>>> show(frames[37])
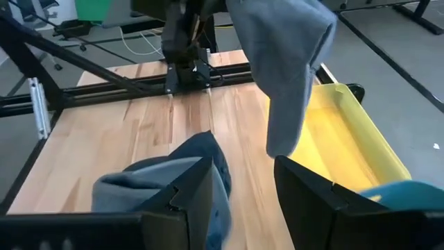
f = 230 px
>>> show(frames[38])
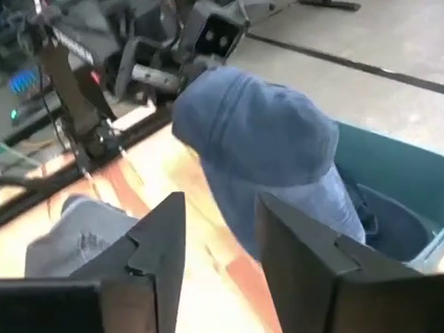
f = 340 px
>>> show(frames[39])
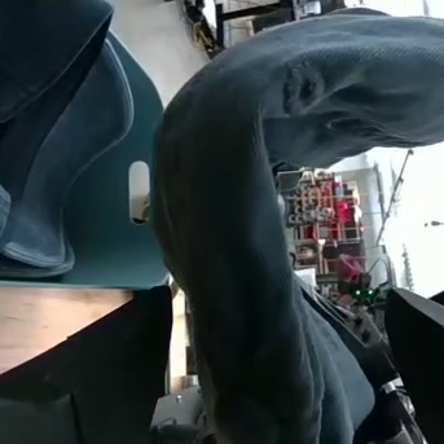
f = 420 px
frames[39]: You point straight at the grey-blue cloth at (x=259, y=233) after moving 0.3in to the left and 1.1in up.
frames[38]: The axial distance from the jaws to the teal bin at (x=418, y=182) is 12.2in.
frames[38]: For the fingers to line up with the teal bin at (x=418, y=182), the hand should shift 11.4in to the right.
